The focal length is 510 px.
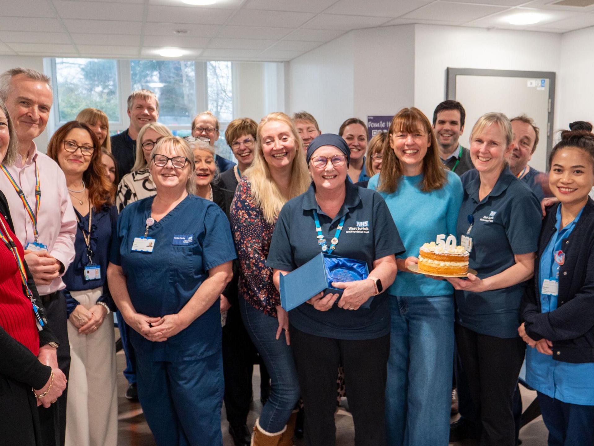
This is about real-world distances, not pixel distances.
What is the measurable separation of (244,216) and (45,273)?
0.90 metres

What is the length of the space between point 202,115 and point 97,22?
8.13ft

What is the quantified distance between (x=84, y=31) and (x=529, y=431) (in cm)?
621

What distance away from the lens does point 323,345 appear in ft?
7.35

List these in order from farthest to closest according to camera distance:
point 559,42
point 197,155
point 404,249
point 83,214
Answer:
point 559,42, point 197,155, point 83,214, point 404,249

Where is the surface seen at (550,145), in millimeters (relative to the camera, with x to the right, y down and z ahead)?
(3343, -1020, 6652)

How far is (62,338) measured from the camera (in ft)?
7.58

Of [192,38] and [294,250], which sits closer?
[294,250]

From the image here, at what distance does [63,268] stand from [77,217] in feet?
1.43

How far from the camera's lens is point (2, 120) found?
1.68m

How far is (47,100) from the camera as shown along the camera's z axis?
2397 mm

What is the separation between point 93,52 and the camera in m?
7.68

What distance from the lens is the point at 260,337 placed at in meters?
2.57

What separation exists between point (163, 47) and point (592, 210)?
666 cm

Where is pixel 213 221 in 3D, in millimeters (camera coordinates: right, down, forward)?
(-398, -7, 2447)

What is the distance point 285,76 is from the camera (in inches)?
353

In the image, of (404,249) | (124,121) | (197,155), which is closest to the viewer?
(404,249)

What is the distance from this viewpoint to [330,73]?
7.08 metres

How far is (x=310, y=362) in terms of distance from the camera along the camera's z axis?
227cm

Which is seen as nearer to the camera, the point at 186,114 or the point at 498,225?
the point at 498,225

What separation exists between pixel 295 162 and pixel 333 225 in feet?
1.86

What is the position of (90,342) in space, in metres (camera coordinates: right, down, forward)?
(-1.02, 0.59, 2.57)

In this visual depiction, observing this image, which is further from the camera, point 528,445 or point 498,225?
point 528,445
